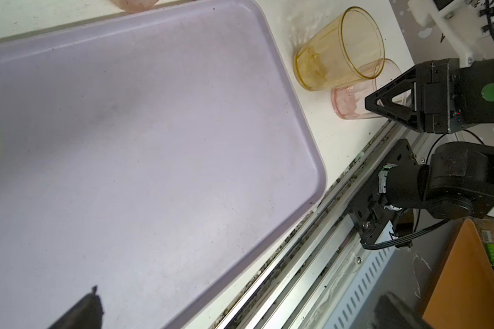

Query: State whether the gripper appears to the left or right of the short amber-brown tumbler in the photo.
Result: left
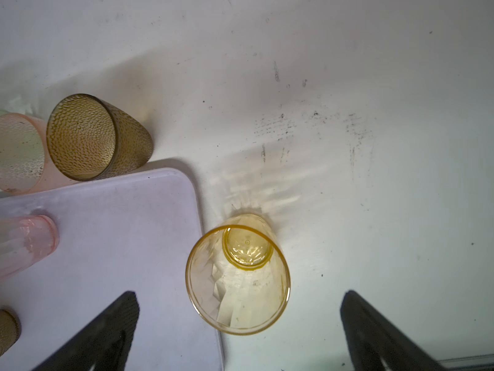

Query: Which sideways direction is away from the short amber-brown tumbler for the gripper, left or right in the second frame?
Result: right
